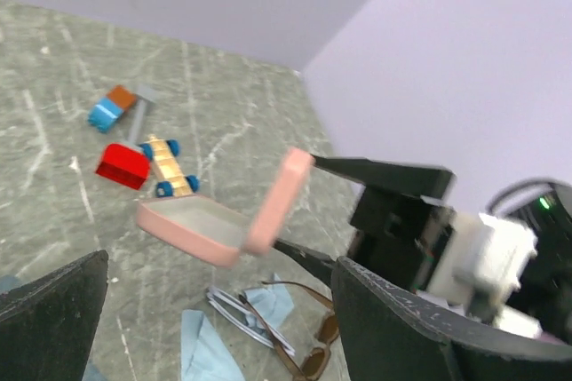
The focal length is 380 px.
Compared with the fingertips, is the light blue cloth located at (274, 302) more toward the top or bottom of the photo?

Bottom.

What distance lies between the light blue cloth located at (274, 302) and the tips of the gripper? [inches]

Approximately 17.2 in.

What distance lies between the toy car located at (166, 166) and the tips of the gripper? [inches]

Approximately 17.0 in.

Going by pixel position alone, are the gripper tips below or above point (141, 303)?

Above.

